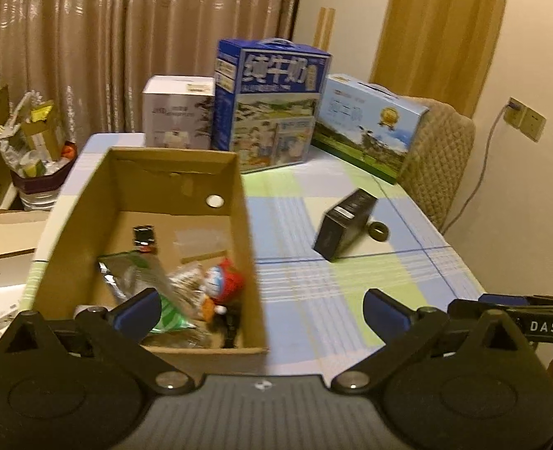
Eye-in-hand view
Compared with the green foil packet seen at [134, 272], is the open cardboard box seen at [172, 177] closer to the camera? No.
What's the depth to the black box seen at [343, 223]? Measure in cm. A rough figure will do. 47 centimetres.
From this vantage point, how far off is the tall blue milk carton seen at [271, 103]? Measure in cm. A rough figure will do. 59 centimetres.
Need depth of the white carton seen at [178, 111] from the camera. Measure in cm. A rough figure will do. 53 centimetres.
Checking: how far is point [411, 0] from my camera right now? Measure in cm. A rough figure will do. 65 centimetres.
How far is the white carton seen at [178, 111] to the open cardboard box seen at [172, 177]? Measure in cm. A rough figure will do. 15 centimetres.
